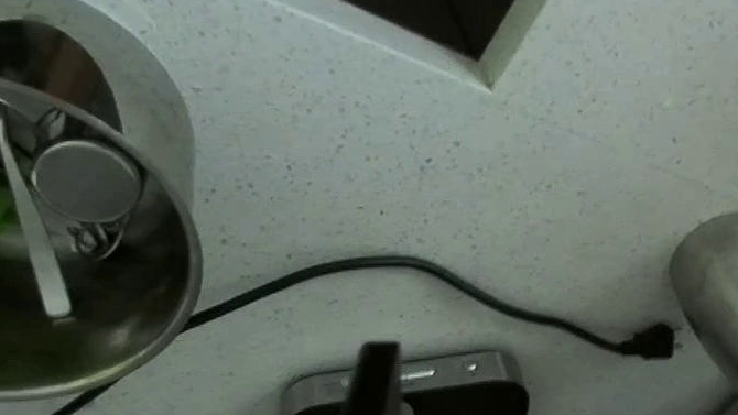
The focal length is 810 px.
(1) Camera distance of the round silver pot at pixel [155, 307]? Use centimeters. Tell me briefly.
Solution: Close to 40.1 cm.
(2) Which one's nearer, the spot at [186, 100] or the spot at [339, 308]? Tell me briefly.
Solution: Looks like the spot at [186, 100].
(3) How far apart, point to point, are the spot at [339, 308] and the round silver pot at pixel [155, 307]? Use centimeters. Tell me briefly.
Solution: Looks like 14.9 cm.
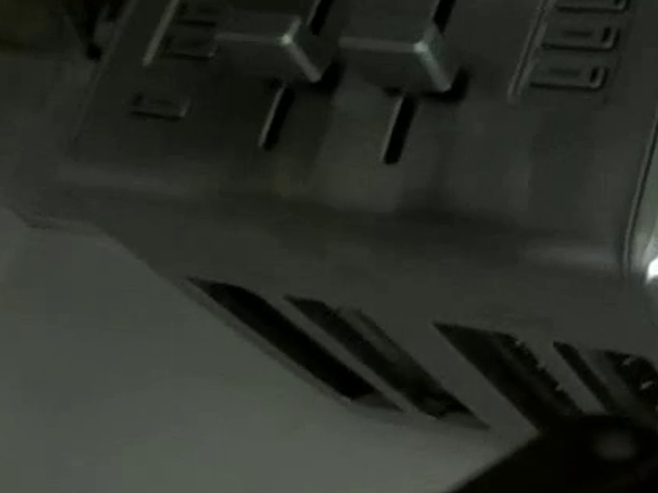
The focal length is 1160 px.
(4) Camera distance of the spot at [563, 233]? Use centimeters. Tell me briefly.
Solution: Close to 32.4 cm.
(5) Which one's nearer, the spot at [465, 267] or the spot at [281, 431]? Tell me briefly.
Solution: Looks like the spot at [465, 267].
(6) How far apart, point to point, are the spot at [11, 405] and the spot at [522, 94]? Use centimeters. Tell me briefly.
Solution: Looks like 52.3 cm.
